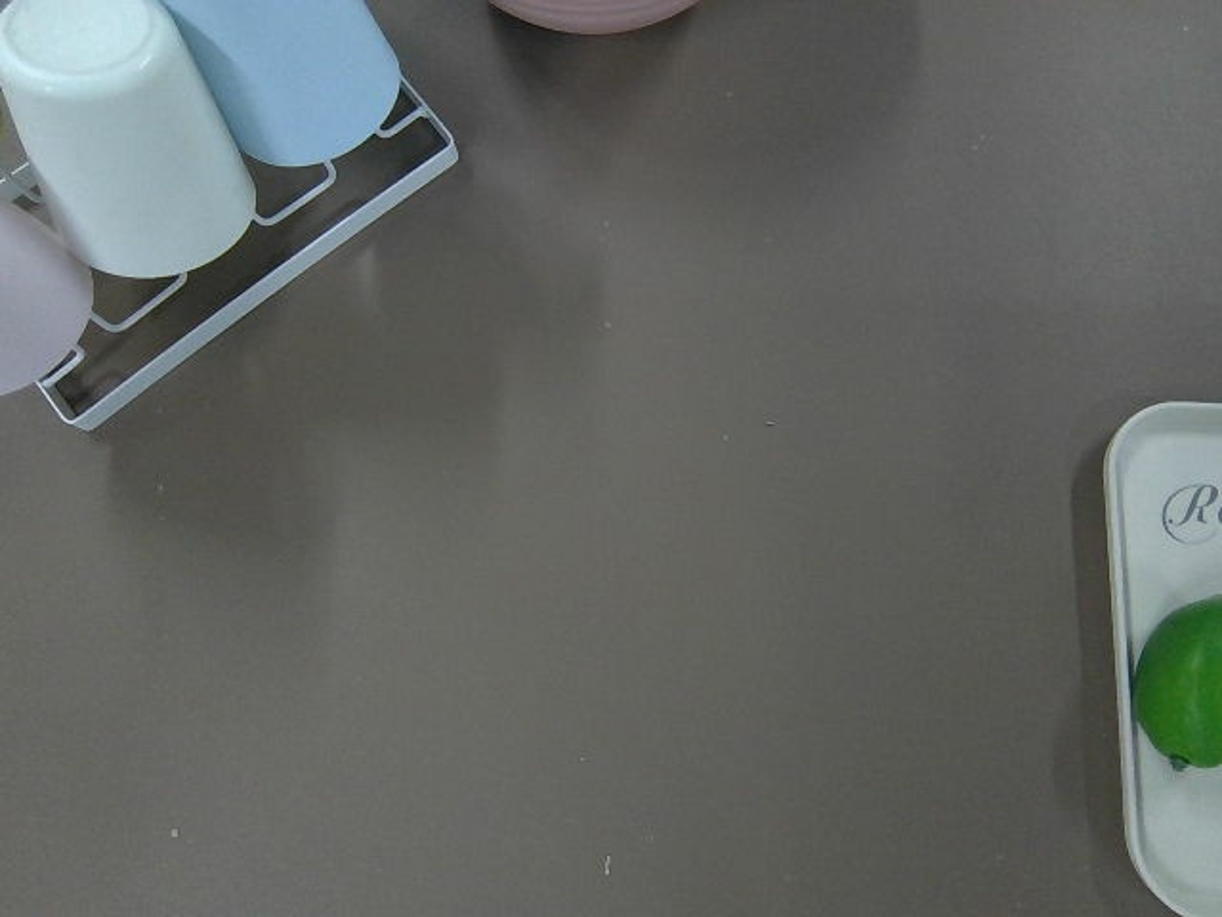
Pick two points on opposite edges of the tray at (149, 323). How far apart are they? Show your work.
Actual span ≈ 22.9 cm
Edges: (42, 389), (426, 106)
Apparent span = √((426 − 42)² + (389 − 106)²) = 477 px
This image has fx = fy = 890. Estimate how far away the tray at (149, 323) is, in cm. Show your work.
Distance = focal length × actual span / apparent span = 890 × 22.9 / 477 = 42.7 cm
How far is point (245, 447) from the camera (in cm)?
41.9
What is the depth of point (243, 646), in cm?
40.0
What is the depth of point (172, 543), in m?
0.410
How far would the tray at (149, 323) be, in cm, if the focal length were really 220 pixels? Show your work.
Distance = focal length × actual span / apparent span = 220 × 22.9 / 477 = 10.6 cm
